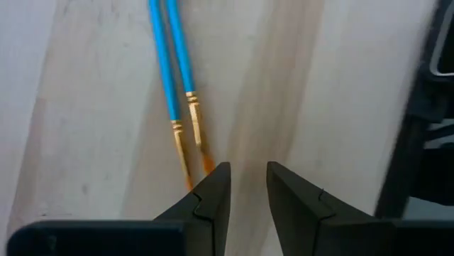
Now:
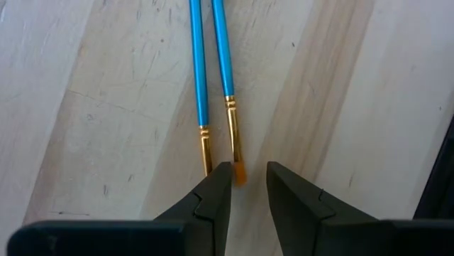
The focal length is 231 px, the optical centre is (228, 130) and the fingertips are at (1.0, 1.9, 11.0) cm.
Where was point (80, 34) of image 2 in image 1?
[45, 40]
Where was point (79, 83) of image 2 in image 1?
[49, 90]
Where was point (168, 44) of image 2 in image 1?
[131, 47]
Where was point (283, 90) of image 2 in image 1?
[245, 83]
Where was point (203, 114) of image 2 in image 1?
[175, 110]
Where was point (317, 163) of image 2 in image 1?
[283, 153]
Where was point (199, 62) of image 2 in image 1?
[165, 62]
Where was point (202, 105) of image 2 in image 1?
[172, 101]
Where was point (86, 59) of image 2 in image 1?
[54, 64]
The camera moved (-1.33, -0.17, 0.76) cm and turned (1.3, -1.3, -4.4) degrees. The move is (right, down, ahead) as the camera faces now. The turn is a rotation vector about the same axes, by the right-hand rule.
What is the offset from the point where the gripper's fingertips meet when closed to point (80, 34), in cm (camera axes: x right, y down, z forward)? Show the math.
Same point in image 1: (45, 40)
Lens distortion: small
Corrected for the turn = (45, 40) rotated by (-1.3, 1.3, 4.4) degrees = (62, 34)
Parallax in x = 62 - 80 = -18 px
Pixels from centre = 62 - 228 = -166 px
Depth = (focal length * move right - pixels from centre * move ahead) / parallax = (231 * (-1.33) - (-166) * 0.76) / (-18) = (-307.23 - (-126.16)) / (-18) = -181.07 / (-18) = 10.1 cm
Right of the camera: about -6.6 cm
Down from the camera: about -4.3 cm
Offset = (right, down, depth) - fingertips = (-6.6, -4.3, 10.1) - (1.0, 1.9, 11.0) = (-7.6, -6.2, -0.9) cm
If I closed now, would that point be between the fingertips? no
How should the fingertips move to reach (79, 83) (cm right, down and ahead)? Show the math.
Same point in image 1: (49, 90)
Lens distortion: small
Corrected for the turn = (49, 90) rotated by (-1.3, 1.3, 4.4) degrees = (61, 83)
Parallax in x = 61 - 79 = -18 px
Pixels from centre = 61 - 228 = -167 px
Depth = (focal length * move right - pixels from centre * move ahead) / parallax = (231 * (-1.33) - (-167) * 0.76) / (-18) = (-307.23 - (-126.92)) / (-18) = -180.31 / (-18) = 10.0 cm
Right of the camera: about -6.6 cm
Down from the camera: about -2.1 cm
Offset = (right, down, depth) - fingertips = (-6.6, -2.1, 10.0) - (1.0, 1.9, 11.0) = (-7.6, -4.0, -1.0) cm
If I closed now, would that point be between the fingertips? no
